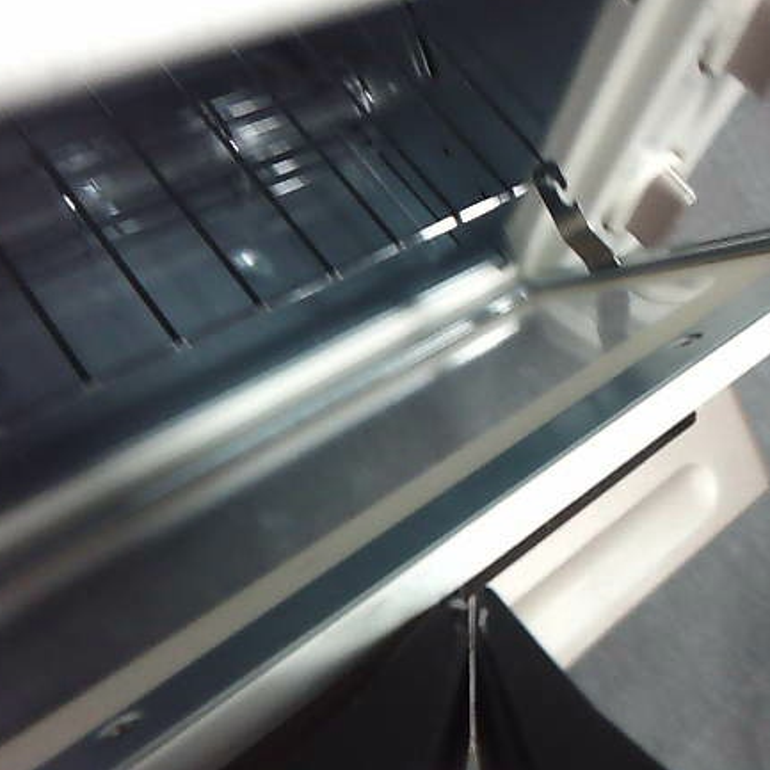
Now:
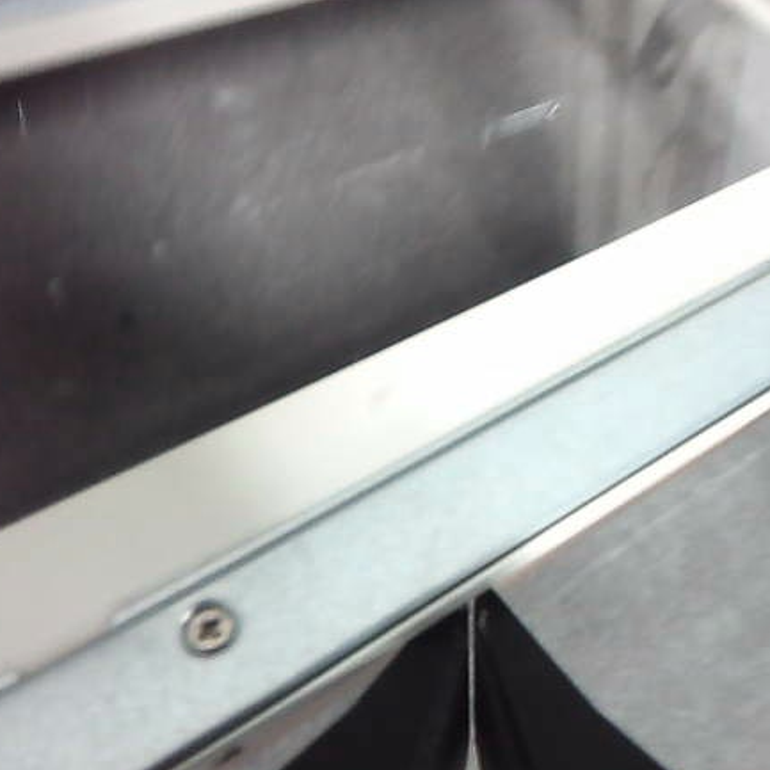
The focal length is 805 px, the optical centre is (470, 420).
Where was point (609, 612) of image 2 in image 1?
out of view
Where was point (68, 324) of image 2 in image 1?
hidden
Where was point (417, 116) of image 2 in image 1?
hidden
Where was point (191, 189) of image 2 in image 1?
hidden
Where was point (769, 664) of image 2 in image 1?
out of view
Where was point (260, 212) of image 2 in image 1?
hidden
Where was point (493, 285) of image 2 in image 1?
hidden
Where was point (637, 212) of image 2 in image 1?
hidden
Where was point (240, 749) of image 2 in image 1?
on the gripper
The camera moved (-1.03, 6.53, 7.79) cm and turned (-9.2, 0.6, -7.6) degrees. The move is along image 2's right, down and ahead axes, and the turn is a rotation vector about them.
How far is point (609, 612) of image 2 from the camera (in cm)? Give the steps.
In image 1: out of view, so can't triangulate
Estimated depth ~ 21.1 cm
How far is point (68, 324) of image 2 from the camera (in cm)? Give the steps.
In image 1: hidden, so can't triangulate
Estimated depth ~ 15.5 cm
